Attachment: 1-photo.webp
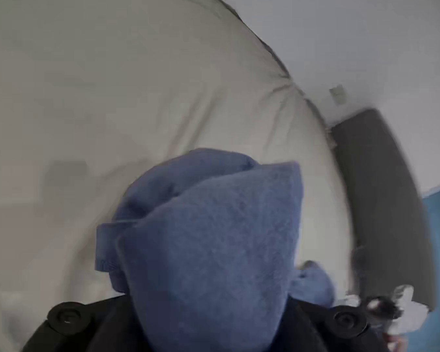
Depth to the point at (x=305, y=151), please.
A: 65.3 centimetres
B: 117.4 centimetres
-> A: 65.3 centimetres
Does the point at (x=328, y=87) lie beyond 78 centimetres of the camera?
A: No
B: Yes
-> B: Yes
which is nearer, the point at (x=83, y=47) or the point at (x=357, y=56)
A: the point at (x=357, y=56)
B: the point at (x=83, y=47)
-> B: the point at (x=83, y=47)
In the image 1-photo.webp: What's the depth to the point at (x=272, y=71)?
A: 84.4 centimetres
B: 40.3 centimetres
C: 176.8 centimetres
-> A: 84.4 centimetres
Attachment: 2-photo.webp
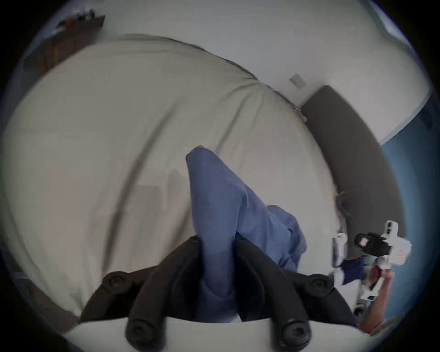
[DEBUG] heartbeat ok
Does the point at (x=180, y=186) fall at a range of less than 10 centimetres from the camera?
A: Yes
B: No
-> B: No
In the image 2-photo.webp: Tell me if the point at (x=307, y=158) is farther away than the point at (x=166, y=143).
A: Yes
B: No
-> A: Yes
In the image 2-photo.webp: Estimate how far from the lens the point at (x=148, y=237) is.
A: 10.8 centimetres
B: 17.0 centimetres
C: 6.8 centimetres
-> B: 17.0 centimetres
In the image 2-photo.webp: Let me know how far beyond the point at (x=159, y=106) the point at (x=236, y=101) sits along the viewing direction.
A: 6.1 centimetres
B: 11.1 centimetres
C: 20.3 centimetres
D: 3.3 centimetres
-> C: 20.3 centimetres
